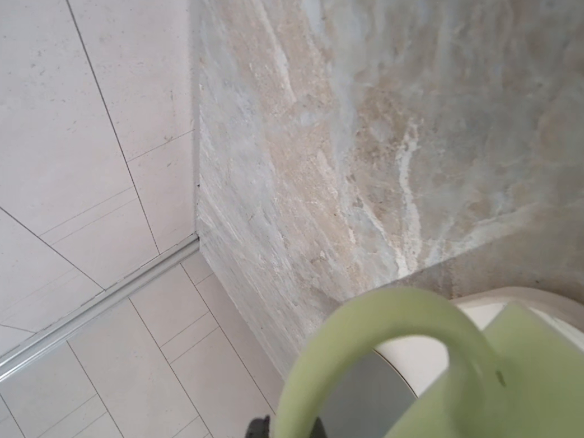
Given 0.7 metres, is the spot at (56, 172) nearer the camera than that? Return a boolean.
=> True
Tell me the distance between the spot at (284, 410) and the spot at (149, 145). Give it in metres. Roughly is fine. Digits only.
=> 0.41
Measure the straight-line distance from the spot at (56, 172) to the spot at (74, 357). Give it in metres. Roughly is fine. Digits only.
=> 0.50
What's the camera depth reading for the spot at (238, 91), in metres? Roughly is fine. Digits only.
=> 0.27
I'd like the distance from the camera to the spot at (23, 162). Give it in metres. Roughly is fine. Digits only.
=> 0.33
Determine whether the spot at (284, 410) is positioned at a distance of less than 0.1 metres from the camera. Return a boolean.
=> True
